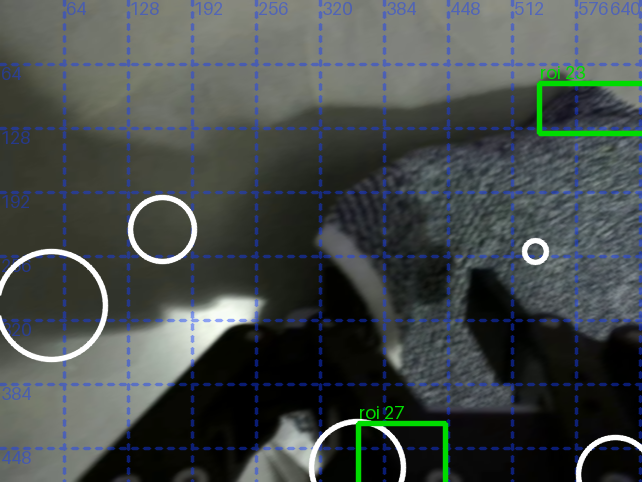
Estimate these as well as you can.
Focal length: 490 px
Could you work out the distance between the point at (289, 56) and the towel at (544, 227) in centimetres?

~11.1 centimeters.

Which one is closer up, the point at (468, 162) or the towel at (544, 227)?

The point at (468, 162).

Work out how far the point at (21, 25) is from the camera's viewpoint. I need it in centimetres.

~12.2 centimeters.

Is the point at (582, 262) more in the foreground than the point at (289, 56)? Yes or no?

No.

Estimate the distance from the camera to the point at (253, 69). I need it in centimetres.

~15.6 centimeters.

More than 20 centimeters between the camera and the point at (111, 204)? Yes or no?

No.

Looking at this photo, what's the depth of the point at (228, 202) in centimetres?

~15.9 centimeters.

